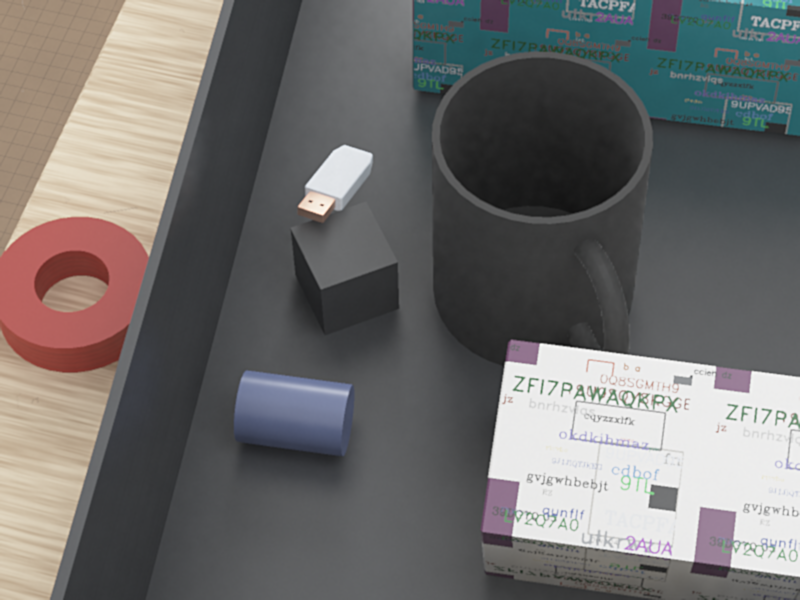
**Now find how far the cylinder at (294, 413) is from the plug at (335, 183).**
Measured point to point, the plug at (335, 183) and the cylinder at (294, 413) are 108 mm apart.

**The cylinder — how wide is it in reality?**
Measured across, the cylinder comes to 28 mm.

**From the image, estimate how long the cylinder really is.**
The longest visible dimension of the cylinder is 47 mm.

